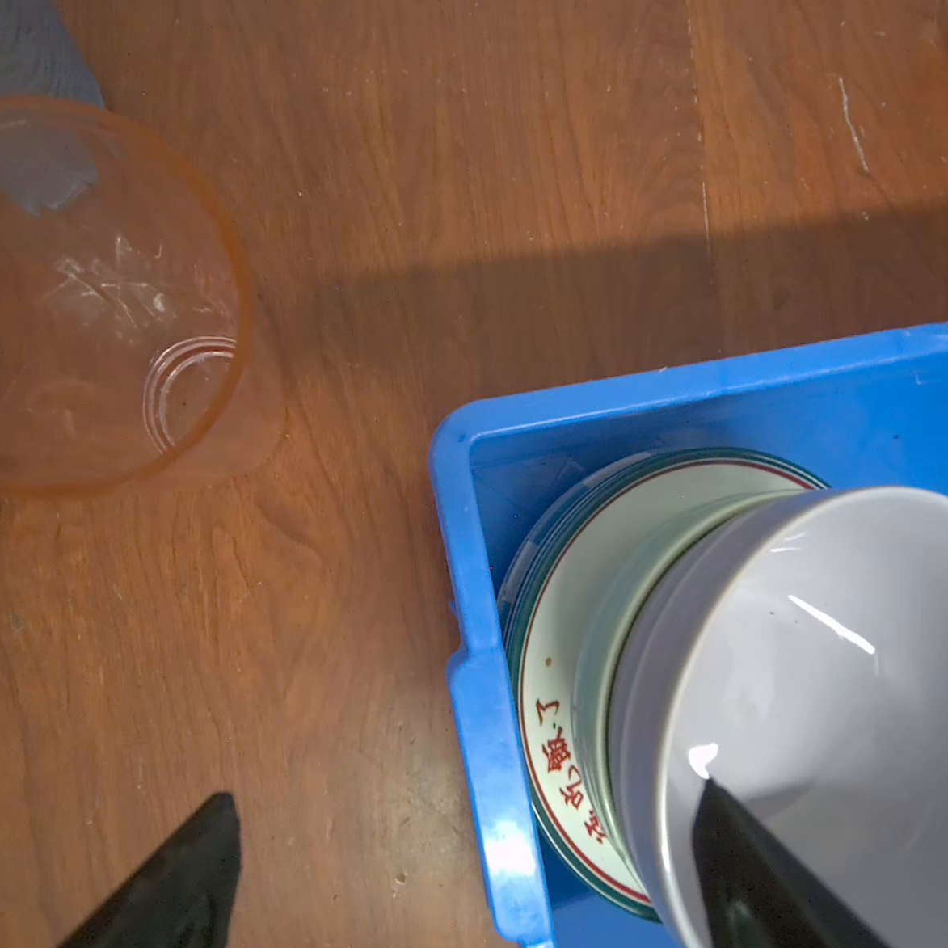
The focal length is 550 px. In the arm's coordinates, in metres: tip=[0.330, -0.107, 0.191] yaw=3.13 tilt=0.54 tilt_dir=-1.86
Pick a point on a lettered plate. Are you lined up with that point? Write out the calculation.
Lettered plate: at (554, 756)
Where the gripper would land: (405, 633)
Gap right in the image ≈ 0.064 m
Gap up in the image ≈ -0.046 m
Image right, in the arm's axes = (cos(yaw), sin(yaw)) = (cos(3.13), sin(3.13)) = (-1.000, 0.012)
Image up, in the arm's axes = (-sin(yaw), cos(yaw)) = (-0.012, -1.000)
Move = gap right × image right + gap up × image up = 0.064 × (-1.000, 0.012) + (-0.046) × (-0.012, -1.000) = (-0.063, 0.047) m
Goal = tip + move = (0.330, -0.107) + (-0.063, 0.047) = (0.267, -0.060) m
Distance to move = √((-0.063)² + 0.047²) = 0.079 m
Lined up (within 0.02 m)? 0.079 ≥ 0.02, so no
